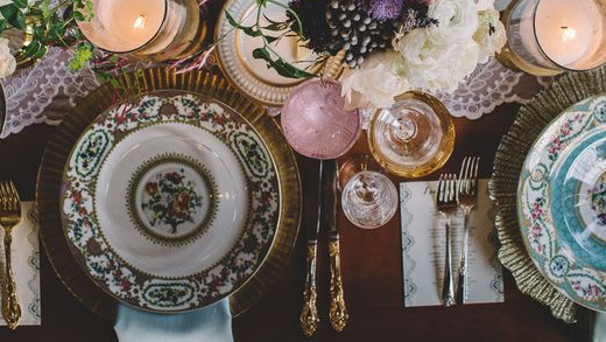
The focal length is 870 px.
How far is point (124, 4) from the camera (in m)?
1.035
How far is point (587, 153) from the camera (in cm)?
110.4
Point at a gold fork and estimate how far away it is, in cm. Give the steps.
Location: (8, 225)
Endpoints: (7, 181), (12, 329)
Span in the image = sqrt((12 - 7)**2 + (329 - 181)**2) = 148 px
Physical span ~ 18.4 cm
Depth = focal length * physical span / span in the image = 870 * 18.4 / 148 = 108.2 cm
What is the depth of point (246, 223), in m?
1.081
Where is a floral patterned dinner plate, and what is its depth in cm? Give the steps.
Location: (170, 201)
Endpoints: (119, 299), (222, 103)
Span in the image = sqrt((222 - 119)**2 + (299 - 103)**2) = 221 px
Physical span ~ 27.3 cm
Depth = focal length * physical span / span in the image = 870 * 27.3 / 221 = 107.5 cm
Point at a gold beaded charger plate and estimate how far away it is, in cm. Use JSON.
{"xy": [573, 96], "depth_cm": 109.8}
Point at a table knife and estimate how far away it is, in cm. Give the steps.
Location: (311, 265)
Endpoints: (307, 335), (321, 160)
Span in the image = sqrt((321 - 307)**2 + (335 - 160)**2) = 176 px
Physical span ~ 21.8 cm
Depth = focal length * physical span / span in the image = 870 * 21.8 / 176 = 107.8 cm
